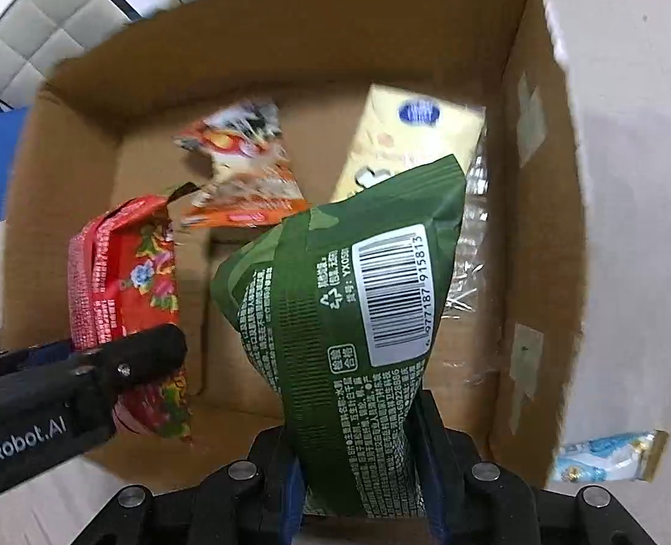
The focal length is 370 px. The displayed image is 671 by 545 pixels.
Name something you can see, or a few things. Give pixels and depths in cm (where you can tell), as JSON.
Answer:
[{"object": "red packet", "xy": [122, 280]}, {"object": "blue-and-gold packet", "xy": [608, 452], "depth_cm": 17.9}, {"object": "green packet", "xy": [354, 305], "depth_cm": 7.8}, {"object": "box", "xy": [540, 231]}]

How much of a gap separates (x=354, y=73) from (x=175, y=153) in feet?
0.491

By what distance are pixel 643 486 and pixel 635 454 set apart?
0.116ft

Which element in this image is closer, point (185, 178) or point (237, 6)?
point (237, 6)

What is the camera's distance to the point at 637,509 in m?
0.167

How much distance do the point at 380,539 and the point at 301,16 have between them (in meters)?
0.260

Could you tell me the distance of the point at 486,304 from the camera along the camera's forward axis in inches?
8.08

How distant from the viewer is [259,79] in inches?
9.13

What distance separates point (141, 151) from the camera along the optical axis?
0.277 meters

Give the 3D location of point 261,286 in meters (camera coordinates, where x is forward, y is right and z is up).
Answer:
(0.083, -0.017, -0.003)

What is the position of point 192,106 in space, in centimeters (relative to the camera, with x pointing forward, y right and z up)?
(26.3, -11.4, 13.3)

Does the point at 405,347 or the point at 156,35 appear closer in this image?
the point at 405,347

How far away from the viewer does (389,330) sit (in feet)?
0.257

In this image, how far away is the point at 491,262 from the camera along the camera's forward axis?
0.206 meters

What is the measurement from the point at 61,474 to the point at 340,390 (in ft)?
1.397

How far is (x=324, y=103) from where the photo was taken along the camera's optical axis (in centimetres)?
23.8

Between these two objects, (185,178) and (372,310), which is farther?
(185,178)

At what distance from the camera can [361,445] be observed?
3.42 inches
